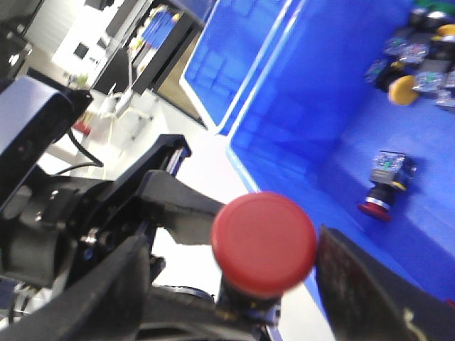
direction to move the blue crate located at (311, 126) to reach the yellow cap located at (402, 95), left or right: right
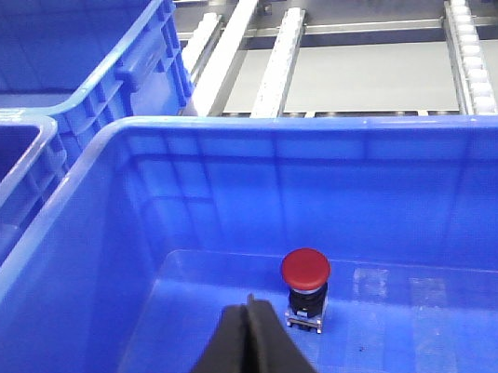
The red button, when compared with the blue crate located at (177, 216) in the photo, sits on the right.
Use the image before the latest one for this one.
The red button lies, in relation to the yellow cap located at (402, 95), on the left side of it in the image.
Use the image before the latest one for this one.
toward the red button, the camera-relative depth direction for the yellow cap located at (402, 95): closer
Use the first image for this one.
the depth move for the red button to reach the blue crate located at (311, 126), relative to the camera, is farther
